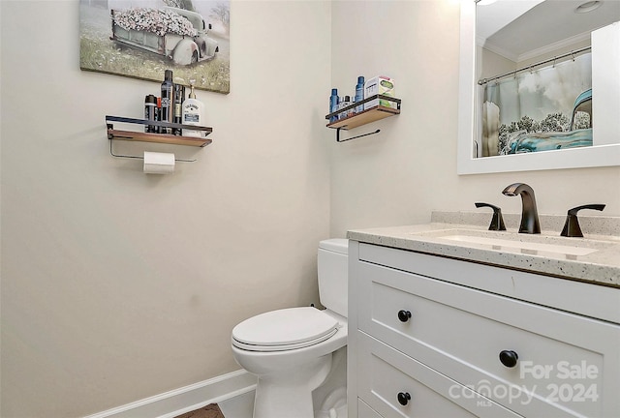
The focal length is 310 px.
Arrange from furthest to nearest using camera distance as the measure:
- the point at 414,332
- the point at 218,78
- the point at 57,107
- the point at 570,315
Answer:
the point at 218,78, the point at 57,107, the point at 414,332, the point at 570,315

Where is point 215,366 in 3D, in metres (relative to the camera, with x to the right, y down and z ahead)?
(-0.52, 0.86, 1.72)

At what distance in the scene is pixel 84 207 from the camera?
1.40 m

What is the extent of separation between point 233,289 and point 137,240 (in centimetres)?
57

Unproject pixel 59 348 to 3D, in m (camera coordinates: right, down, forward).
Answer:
(-1.09, 0.61, 1.36)

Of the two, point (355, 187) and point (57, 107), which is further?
point (355, 187)

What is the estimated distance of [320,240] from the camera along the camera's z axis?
2.06 metres

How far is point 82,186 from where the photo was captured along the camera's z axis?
1.39 metres

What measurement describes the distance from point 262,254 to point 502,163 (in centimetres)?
129

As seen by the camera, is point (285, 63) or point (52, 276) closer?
point (52, 276)

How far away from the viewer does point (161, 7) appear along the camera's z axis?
1524 mm

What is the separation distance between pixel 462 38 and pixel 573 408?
1272mm

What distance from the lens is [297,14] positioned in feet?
6.35

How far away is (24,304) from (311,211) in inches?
56.9

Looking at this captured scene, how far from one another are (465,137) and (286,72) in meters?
1.14

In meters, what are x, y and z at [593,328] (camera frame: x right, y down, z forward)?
(0.49, 0.21, 0.55)

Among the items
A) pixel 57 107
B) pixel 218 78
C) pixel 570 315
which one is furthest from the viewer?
pixel 218 78

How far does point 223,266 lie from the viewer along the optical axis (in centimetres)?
173

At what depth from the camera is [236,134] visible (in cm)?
175

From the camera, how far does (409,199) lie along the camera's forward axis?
1.51 m

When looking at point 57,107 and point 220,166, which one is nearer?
point 57,107

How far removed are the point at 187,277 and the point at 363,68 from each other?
150 cm

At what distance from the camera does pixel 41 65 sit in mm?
1313
